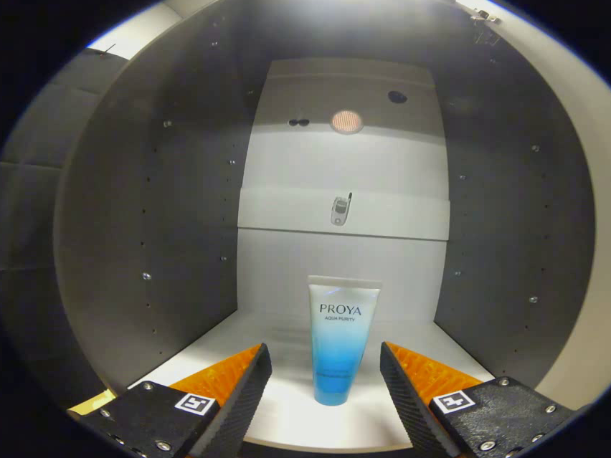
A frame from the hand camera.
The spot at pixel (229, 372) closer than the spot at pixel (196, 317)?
yes
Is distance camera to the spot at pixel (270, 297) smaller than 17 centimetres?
no
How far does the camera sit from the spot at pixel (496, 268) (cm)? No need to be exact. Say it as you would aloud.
twenty centimetres
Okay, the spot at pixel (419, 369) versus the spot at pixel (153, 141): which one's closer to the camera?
the spot at pixel (419, 369)
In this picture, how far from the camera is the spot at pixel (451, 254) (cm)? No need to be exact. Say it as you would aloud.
thirty-two centimetres
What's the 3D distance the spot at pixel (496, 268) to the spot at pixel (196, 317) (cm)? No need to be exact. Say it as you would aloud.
thirty-eight centimetres
